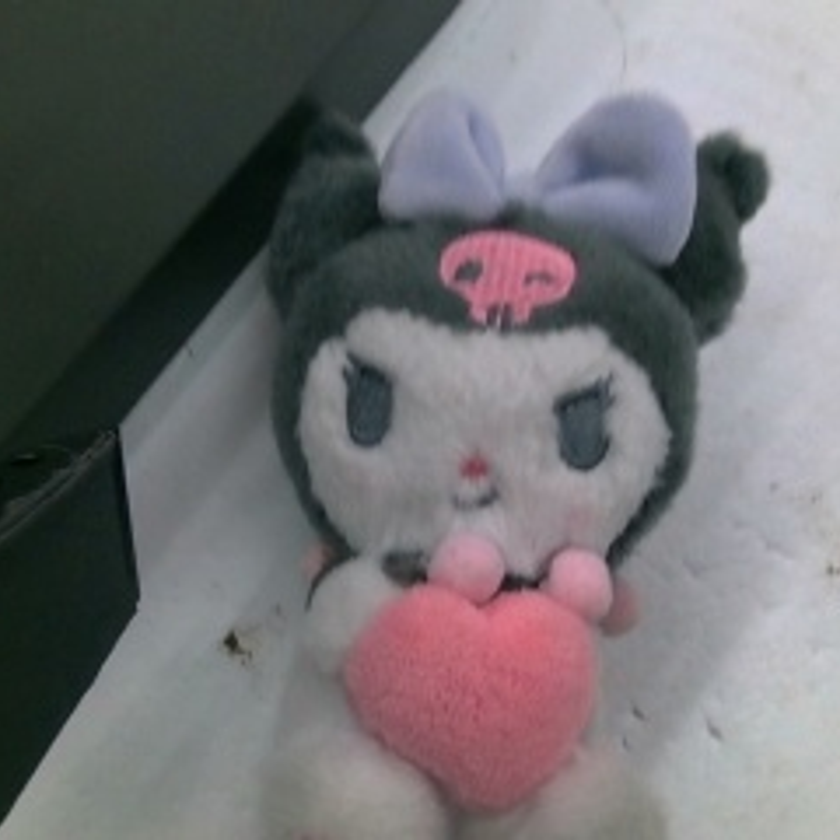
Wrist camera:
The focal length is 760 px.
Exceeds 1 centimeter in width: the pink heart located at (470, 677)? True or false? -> true
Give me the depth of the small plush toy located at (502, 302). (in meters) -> about 0.102 meters
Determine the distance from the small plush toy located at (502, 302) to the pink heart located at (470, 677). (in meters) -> about 0.048 meters
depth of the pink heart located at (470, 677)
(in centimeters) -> about 8.7 centimeters
